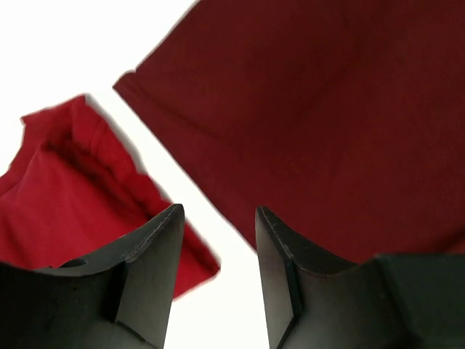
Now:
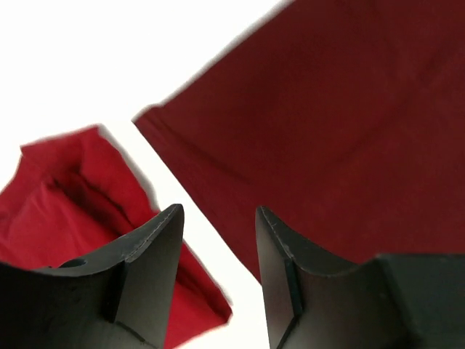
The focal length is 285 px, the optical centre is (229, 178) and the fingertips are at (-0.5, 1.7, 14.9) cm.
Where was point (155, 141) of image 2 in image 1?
[135, 106]
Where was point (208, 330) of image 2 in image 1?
[199, 284]
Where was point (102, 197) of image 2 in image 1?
[93, 161]
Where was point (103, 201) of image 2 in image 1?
[94, 165]
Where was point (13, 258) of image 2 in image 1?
[21, 218]
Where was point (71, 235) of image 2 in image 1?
[68, 196]
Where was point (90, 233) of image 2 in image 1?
[83, 192]
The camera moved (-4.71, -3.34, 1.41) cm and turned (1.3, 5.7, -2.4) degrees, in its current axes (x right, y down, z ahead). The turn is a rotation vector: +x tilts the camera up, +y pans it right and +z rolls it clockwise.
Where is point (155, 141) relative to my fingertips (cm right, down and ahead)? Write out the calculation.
Same point in image 1: (135, 106)
Lens distortion: small
Corrected for the turn = (135, 106) rotated by (-1.3, -5.7, 2.4) degrees = (106, 106)
Parallax in x = 106 − 155 = -49 px
Pixels from centre = 106 − 229 = -123 px
Depth = (focal length × move right − pixels from centre × move ahead) ÷ parallax = (285 × (-4.71) − (-123) × 1.41) ÷ (-49) = (-1342.35 − (-173.43)) ÷ (-49) = -1168.92 ÷ (-49) = 23.9 cm
Right of the camera = (x − centre x) × depth ÷ focal length = (155 − 229) × 23.9 ÷ 285 = -6.2 cm
Down from the camera = (y − centre y) × depth ÷ focal length = (141 − 178) × 23.9 ÷ 285 = -3.1 cm
Offset = (right, down, depth) − fingertips = (-6.2, -3.1, 23.9) − (-0.5, 1.7, 14.9) = (-5.7, -4.8, 9.0) cm
Between the fingers? no
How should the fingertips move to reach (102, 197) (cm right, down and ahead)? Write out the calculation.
Same point in image 1: (93, 161)
Lens distortion: small
Corrected for the turn = (93, 161) rotated by (-1.3, -5.7, 2.4) degrees = (57, 160)
Parallax in x = 57 − 102 = -45 px
Pixels from centre = 57 − 229 = -172 px
Depth = (focal length × move right − pixels from centre × move ahead) ÷ parallax = (285 × (-4.71) − (-172) × 1.41) ÷ (-45) = (-1342.35 − (-242.52)) ÷ (-45) = -1099.83 ÷ (-45) = 24.4 cm
Right of the camera = (x − centre x) × depth ÷ focal length = (102 − 229) × 24.4 ÷ 285 = -10.9 cm
Down from the camera = (y − centre y) × depth ÷ focal length = (197 − 178) × 24.4 ÷ 285 = 1.6 cm
Offset = (right, down, depth) − fingertips = (-10.9, 1.6, 24.4) − (-0.5, 1.7, 14.9) = (-10.4, -0.1, 9.5) cm
Between the fingers? no
